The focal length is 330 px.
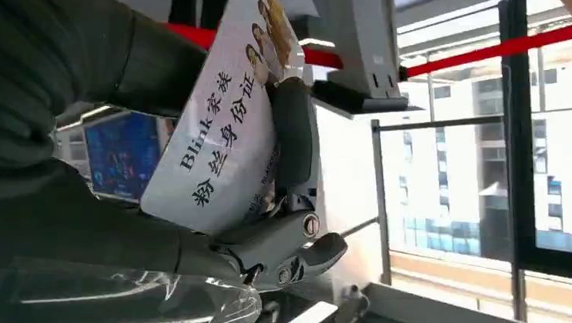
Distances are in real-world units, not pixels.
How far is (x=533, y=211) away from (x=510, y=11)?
5.853ft

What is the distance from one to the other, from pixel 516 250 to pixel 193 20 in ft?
10.671

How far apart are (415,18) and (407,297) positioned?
2769mm

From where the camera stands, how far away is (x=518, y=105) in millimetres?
2882

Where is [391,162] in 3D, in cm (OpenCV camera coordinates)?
(125.7, 1.3, 397.7)

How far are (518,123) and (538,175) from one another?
0.495 meters

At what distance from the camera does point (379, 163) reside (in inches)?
157.87

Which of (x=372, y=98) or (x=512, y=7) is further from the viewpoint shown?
(x=512, y=7)

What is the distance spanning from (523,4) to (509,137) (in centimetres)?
115.6

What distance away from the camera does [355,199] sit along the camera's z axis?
3.609m

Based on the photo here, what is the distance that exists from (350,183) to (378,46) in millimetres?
2493

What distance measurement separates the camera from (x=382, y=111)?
43.63 inches

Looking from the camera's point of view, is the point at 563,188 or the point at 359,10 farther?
the point at 563,188

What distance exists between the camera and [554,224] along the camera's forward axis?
2.840 m

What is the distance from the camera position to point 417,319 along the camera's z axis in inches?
129.76

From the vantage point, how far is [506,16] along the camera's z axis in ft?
9.619

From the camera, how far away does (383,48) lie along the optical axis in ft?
3.946

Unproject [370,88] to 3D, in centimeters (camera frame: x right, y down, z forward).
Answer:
(27.9, -24.4, 109.9)

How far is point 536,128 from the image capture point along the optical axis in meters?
2.899

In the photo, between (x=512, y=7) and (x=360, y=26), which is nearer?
(x=360, y=26)

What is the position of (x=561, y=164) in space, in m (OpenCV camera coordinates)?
(2.331, 0.022, 2.795)
